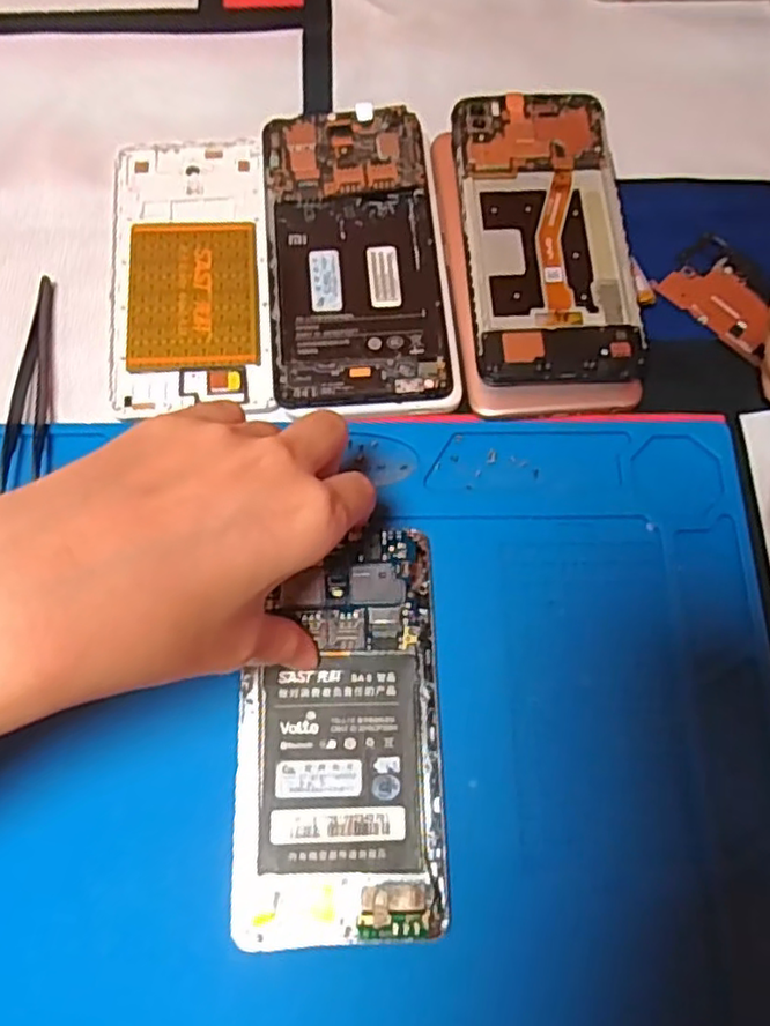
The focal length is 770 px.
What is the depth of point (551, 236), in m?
0.34
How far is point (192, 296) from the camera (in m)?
0.34
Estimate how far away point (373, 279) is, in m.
0.33
